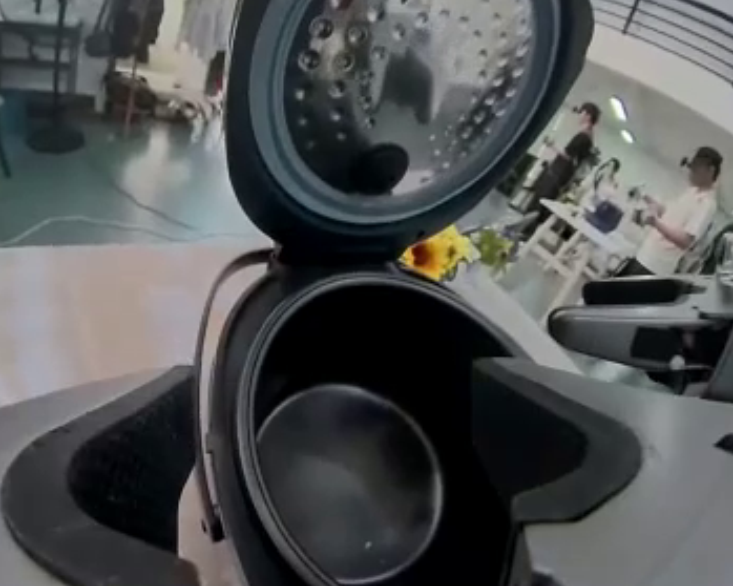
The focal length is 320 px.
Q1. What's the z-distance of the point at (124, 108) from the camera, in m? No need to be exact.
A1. About 1.78 meters.

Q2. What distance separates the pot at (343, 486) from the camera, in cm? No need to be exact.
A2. About 29 centimeters.

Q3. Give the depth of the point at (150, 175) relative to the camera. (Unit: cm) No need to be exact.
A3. About 161 centimeters.

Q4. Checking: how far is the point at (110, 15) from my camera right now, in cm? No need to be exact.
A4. About 128 centimeters.

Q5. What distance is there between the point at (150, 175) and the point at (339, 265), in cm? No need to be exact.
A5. About 199 centimeters.

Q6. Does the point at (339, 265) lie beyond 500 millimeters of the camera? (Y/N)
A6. N.

